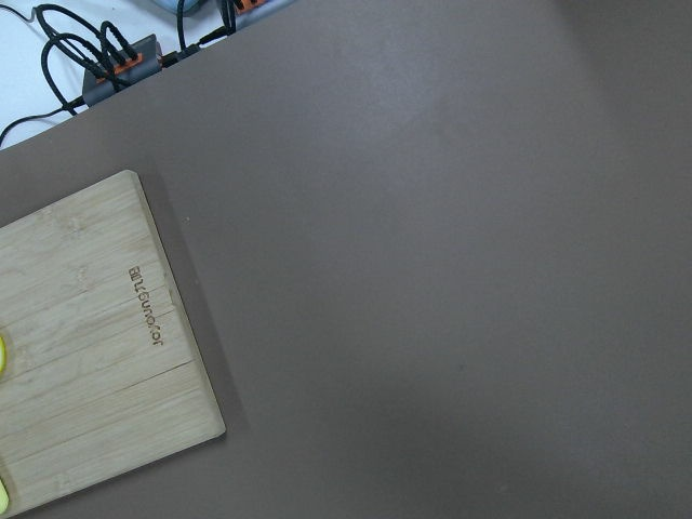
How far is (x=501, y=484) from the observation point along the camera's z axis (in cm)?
38.0

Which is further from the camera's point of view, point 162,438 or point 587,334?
point 162,438

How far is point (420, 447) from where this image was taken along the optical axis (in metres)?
0.39

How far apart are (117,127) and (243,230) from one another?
0.16 metres

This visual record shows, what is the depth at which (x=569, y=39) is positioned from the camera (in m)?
0.40

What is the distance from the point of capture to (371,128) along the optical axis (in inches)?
16.53

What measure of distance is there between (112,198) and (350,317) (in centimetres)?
22.9

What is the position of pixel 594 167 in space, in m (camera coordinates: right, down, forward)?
(0.193, -0.071, 0.390)

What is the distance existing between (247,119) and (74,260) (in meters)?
0.19

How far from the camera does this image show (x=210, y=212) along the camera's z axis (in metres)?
0.43

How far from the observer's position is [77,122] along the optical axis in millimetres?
462

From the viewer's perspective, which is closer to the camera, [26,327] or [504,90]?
[504,90]

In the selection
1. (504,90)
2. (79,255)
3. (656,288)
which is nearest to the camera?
(656,288)

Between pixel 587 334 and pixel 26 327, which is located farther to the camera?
pixel 26 327

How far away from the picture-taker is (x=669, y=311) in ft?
1.22

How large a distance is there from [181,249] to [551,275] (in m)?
0.31

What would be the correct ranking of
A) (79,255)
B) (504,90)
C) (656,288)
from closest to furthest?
(656,288)
(504,90)
(79,255)

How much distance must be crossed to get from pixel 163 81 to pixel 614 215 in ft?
1.31

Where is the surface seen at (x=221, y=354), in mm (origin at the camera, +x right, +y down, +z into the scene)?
(-107, 81, 422)

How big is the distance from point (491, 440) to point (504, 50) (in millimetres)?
312

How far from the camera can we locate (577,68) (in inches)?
15.68

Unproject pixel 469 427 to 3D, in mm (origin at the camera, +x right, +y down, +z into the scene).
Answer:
(95, 132, 388)

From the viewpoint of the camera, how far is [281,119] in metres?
0.43
